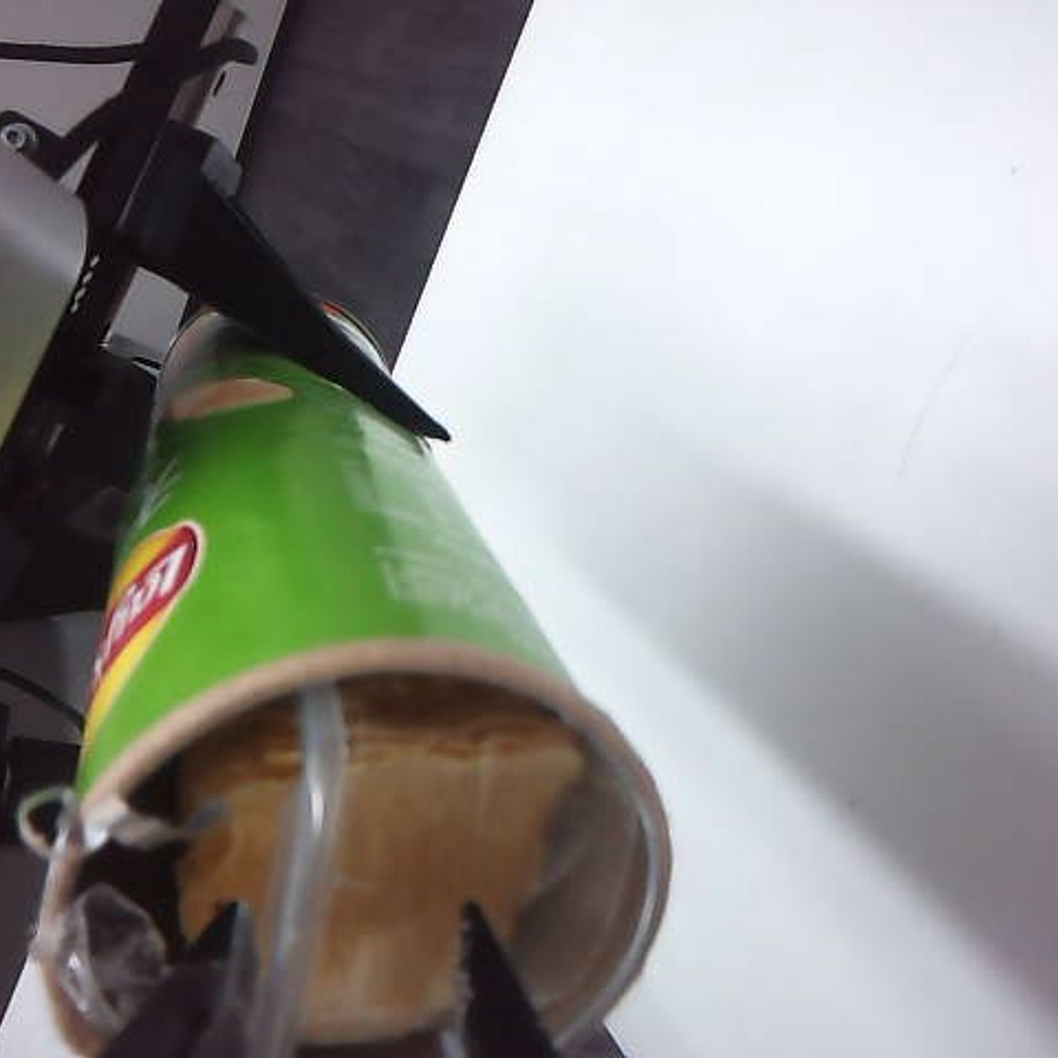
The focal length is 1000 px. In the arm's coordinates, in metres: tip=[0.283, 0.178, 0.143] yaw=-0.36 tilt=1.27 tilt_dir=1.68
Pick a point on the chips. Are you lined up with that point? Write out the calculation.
Chips: at (389, 818)
Going straight down, the gripper lands: right of the image
Offset right in the image ≈ -0.011 m
Offset up in the image ≈ 0.012 m
Image right, in the arm's axes = (cos(yaw), sin(yaw)) = (cos(-0.36), sin(-0.36)) = (0.936, -0.352)
Image up, in the arm's axes = (-sin(yaw), cos(yaw)) = (0.352, 0.936)
Move = offset right × image right + offset up × image up = -0.011 × (0.936, -0.352) + 0.012 × (0.352, 0.936) = (-0.006, 0.015) m
Target = tip + move = (0.283, 0.178) + (-0.006, 0.015) = (0.277, 0.193) m
Length of the move = √((-0.006)² + 0.015²) = 0.016 m
Lined up (within 0.02 m)? 0.016 < 0.02, so yes
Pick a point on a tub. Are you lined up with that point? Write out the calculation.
Tub: at (300, 554)
Going straight down, the gripper lands: right of the image
Offset right in the image ≈ -0.018 m
Offset up in the image ≈ 0.045 m
Image right, in the arm's axes = (cos(yaw), sin(yaw)) = (cos(-0.36), sin(-0.36)) = (0.936, -0.352)
Image up, in the arm's axes = (-sin(yaw), cos(yaw)) = (0.352, 0.936)
Move = offset right × image right + offset up × image up = -0.018 × (0.936, -0.352) + 0.045 × (0.352, 0.936) = (-0.001, 0.048) m
Target = tip + move = (0.283, 0.178) + (-0.001, 0.048) = (0.282, 0.226) m
Length of the move = √((-0.001)² + 0.048²) = 0.048 m
Lined up (within 0.02 m)? 0.048 ≥ 0.02, so no
